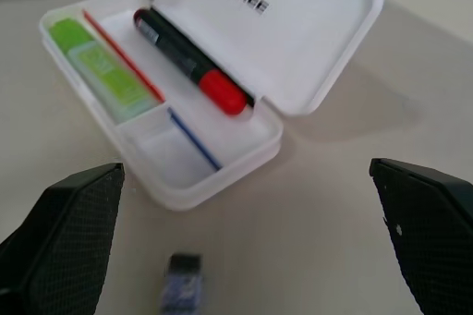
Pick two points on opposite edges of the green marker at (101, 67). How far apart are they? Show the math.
Physical span ≈ 2.7 cm
Endpoints: (85, 81), (114, 57)
Span in pixels = √((114 − 85)² + (81 − 57)²) = 38 px
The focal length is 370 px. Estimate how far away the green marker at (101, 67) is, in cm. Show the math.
Depth = focal length × physical span ÷ span in pixels = 370 × 2.7 ÷ 38 = 26.3 cm
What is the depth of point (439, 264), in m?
0.07
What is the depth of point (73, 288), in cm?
6.8
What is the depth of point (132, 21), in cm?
31.5
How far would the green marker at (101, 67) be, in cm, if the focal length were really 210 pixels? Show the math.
Depth = focal length × physical span ÷ span in pixels = 210 × 2.7 ÷ 38 = 14.9 cm
